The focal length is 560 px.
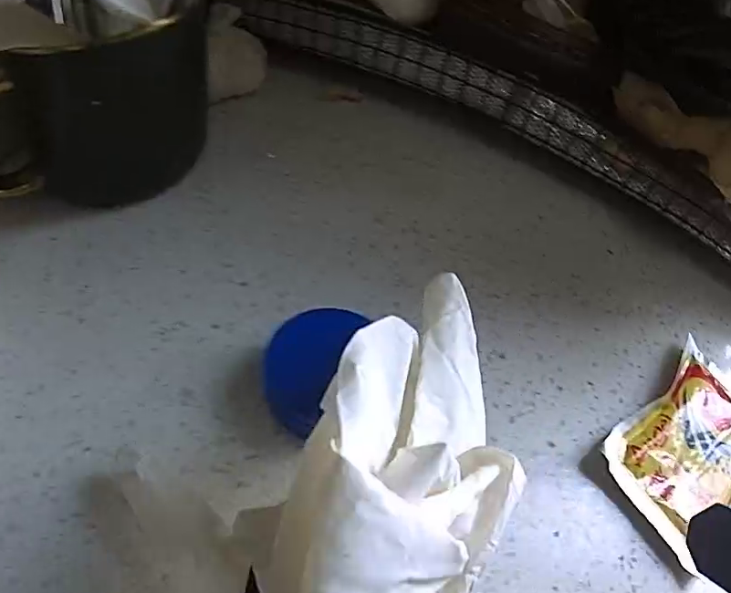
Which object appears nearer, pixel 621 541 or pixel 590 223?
pixel 621 541

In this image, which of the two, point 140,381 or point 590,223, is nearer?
point 140,381

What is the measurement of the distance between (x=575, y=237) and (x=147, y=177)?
20.4 cm

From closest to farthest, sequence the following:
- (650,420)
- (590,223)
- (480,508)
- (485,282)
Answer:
(480,508) < (650,420) < (485,282) < (590,223)

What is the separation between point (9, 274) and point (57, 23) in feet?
0.356

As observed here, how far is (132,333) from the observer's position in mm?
195

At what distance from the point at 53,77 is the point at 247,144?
0.111m

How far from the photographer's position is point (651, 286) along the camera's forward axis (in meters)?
0.261

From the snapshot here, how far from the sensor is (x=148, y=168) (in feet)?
0.758

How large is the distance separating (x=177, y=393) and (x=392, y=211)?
0.128 meters

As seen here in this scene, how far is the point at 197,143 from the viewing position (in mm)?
252

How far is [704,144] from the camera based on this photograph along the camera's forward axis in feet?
0.771

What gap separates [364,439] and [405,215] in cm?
16.9

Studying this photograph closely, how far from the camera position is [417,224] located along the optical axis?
25.2 cm

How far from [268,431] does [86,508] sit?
0.216ft

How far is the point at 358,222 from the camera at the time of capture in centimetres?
24.8

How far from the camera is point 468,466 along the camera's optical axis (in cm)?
11.4

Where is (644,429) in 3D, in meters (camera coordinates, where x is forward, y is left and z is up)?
(0.198, -0.112, -0.046)

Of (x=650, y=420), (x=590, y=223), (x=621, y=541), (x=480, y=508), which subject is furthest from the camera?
(x=590, y=223)

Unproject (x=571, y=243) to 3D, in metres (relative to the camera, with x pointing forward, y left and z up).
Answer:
(0.266, -0.102, 0.030)

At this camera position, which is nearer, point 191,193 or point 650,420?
point 650,420

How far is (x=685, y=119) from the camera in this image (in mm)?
241

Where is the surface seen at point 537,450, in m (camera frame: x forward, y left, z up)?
(0.191, -0.063, -0.053)
